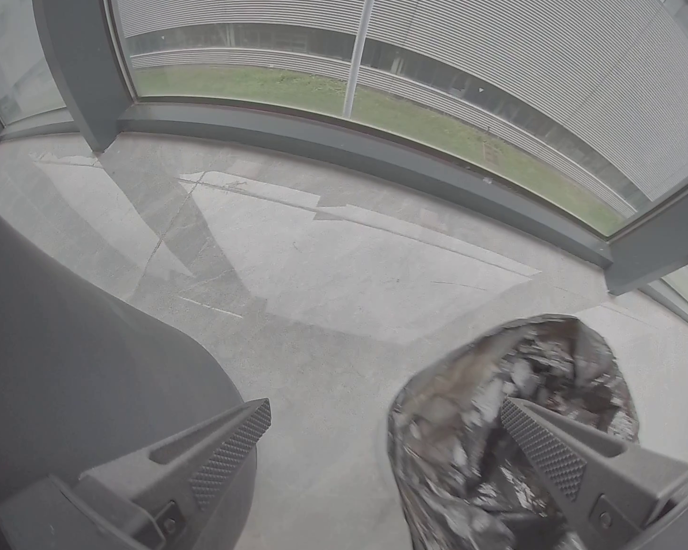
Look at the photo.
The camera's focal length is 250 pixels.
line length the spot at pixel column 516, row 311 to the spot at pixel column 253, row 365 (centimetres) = 46
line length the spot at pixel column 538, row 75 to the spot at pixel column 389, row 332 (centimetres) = 51
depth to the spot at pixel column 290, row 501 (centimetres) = 25
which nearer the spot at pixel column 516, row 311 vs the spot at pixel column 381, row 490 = spot at pixel column 381, row 490
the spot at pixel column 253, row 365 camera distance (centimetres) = 32
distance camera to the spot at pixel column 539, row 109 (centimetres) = 31
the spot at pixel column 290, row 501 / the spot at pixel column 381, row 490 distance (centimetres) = 13
